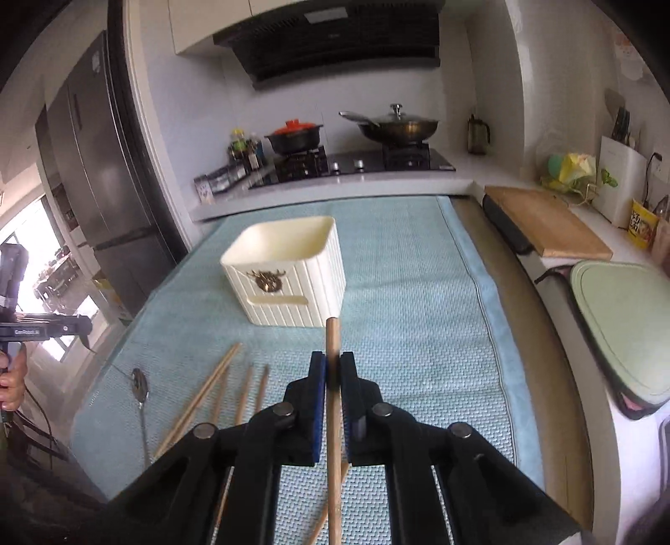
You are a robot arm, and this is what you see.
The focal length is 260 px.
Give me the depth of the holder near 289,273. 33.1cm
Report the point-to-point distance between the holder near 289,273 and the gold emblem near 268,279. 3.2cm
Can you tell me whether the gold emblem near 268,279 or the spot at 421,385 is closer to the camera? the spot at 421,385
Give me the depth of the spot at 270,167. 119.1cm
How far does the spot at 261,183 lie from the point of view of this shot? 93.3cm
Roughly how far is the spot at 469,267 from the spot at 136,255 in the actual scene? 140.5cm
